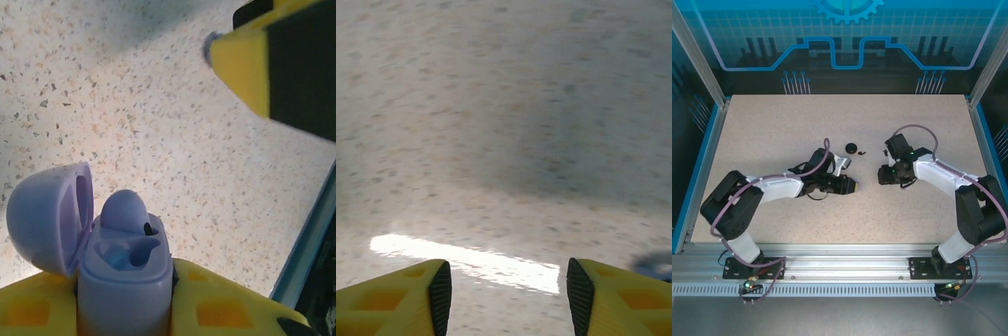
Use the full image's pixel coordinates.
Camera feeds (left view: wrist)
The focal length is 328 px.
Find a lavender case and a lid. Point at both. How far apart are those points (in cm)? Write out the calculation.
Lavender case: pixel (124, 294), depth: about 6.1 cm
Lid: pixel (49, 219), depth: about 6.3 cm
Difference in the image plane: about 2.0 cm
Depth difference = 6.3 - 6.1 = 0.2 cm
Straight-line distance = sqrt(difference in the image plane^2 + depth difference^2) = sqrt(2.0^2 + 0.2^2) = 2.0 cm
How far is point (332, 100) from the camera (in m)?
0.112
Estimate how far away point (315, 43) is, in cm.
10.5
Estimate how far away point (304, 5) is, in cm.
10.5
